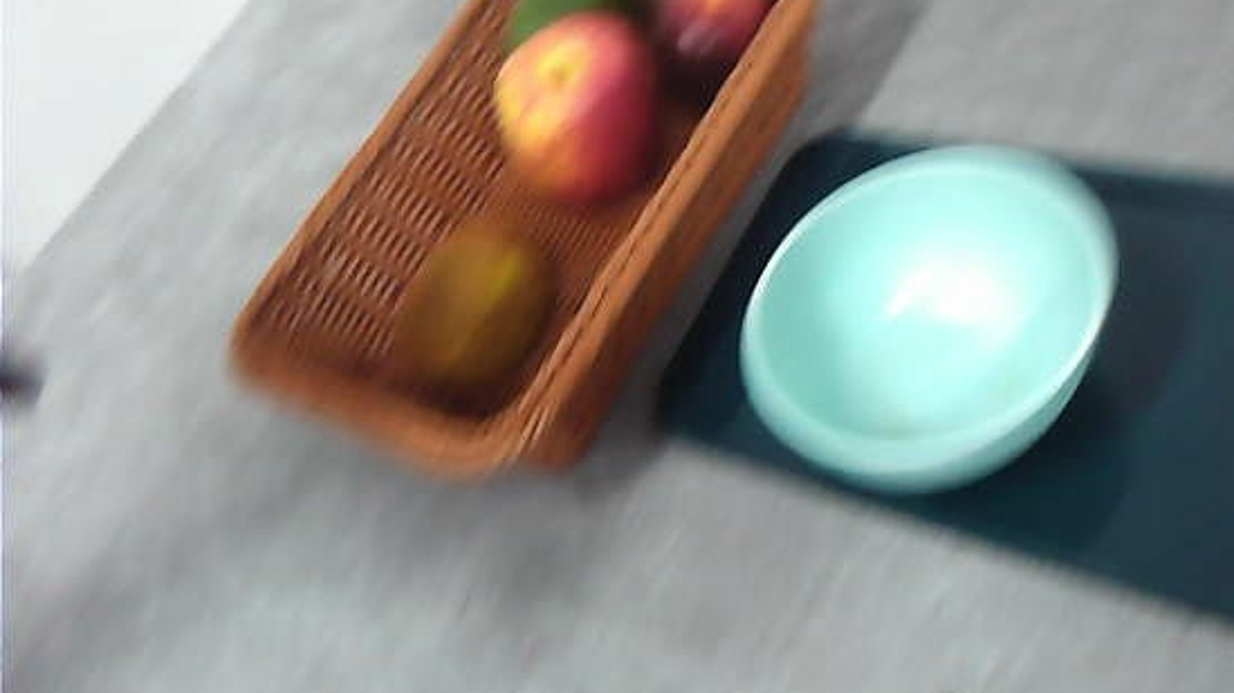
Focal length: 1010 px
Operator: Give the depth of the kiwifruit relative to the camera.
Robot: around 0.431 m
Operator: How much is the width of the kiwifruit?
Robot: around 0.058 m
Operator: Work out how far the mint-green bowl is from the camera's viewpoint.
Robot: around 0.390 m
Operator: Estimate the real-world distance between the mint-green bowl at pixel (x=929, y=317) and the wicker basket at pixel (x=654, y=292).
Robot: around 0.118 m
